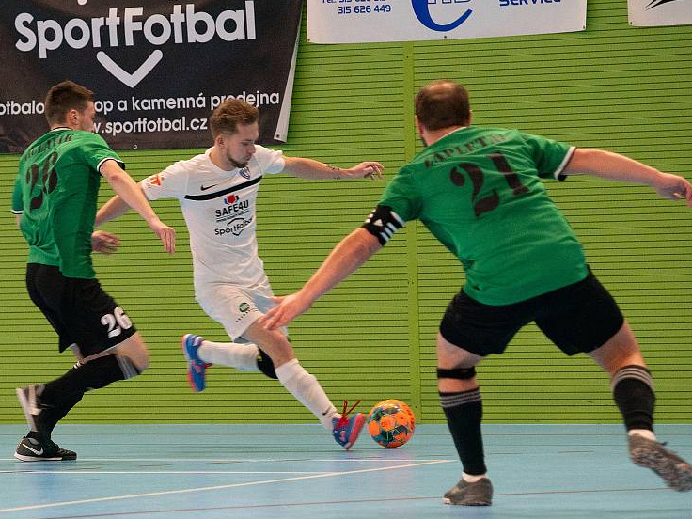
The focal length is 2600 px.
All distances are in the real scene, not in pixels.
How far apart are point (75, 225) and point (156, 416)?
6.38 m

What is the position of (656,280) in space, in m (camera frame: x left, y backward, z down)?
(-2.38, -19.90, 0.16)

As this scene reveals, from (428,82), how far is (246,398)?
120 inches

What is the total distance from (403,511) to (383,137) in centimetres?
1076

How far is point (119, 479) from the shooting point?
1341cm

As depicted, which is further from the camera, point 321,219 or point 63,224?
point 321,219

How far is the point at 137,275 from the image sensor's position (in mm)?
21907

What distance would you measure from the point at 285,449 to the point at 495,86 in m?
4.86

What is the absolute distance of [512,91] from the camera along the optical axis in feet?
67.0

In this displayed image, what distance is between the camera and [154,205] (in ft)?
71.8

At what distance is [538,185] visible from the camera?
33.6 feet

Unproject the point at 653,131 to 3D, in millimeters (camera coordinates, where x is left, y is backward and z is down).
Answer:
(-2348, -19828, -979)

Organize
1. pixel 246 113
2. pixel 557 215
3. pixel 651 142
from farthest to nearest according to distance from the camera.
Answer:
pixel 651 142 > pixel 246 113 > pixel 557 215

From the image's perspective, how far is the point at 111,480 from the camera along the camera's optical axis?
13225 mm

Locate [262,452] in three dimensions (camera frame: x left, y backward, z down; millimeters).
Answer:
(522, -16311, 1212)

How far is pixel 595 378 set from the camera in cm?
2003

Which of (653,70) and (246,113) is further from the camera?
(653,70)

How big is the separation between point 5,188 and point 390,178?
371cm

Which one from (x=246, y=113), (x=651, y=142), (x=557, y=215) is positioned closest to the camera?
(x=557, y=215)

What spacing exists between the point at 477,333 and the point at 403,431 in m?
6.25

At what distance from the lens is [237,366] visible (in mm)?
17531

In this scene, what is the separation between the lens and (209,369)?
21812 millimetres

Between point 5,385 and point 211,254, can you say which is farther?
point 5,385
